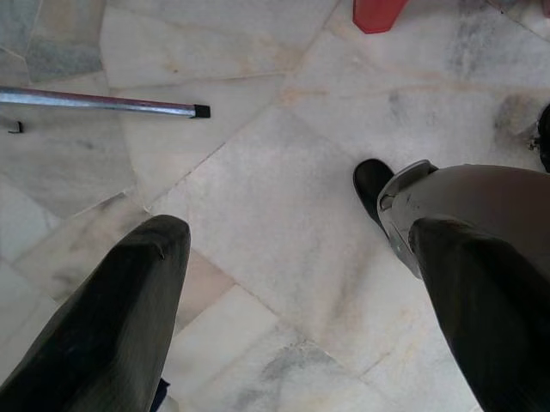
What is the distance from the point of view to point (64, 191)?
692 millimetres

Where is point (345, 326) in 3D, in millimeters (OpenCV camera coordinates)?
(124, 222, 640)

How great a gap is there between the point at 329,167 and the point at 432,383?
1.431 ft

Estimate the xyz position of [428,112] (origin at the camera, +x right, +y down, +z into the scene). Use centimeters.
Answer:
(24.9, -15.5, 57.6)

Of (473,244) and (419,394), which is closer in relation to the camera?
(473,244)

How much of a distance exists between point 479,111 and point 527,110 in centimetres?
7.2

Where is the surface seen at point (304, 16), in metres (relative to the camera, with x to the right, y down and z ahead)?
(0.044, -0.319, 0.580)

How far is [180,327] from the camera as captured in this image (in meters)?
0.692

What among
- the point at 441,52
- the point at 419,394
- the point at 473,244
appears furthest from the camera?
the point at 419,394

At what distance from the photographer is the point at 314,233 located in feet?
2.058

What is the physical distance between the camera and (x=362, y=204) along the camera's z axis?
0.609 m

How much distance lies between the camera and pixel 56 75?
0.661m

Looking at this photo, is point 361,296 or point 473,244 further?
point 361,296

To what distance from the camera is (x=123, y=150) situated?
25.93 inches

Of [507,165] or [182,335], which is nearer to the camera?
[507,165]

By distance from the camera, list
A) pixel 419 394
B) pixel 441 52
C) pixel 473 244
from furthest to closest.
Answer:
pixel 419 394
pixel 441 52
pixel 473 244

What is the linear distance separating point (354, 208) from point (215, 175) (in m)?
0.258

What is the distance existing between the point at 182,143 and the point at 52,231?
0.340 metres

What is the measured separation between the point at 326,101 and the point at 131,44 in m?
0.371

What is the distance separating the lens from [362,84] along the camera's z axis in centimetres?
58.3

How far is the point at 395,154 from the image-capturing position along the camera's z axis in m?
0.591

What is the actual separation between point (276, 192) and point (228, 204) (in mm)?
93

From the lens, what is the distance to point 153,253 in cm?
7.1
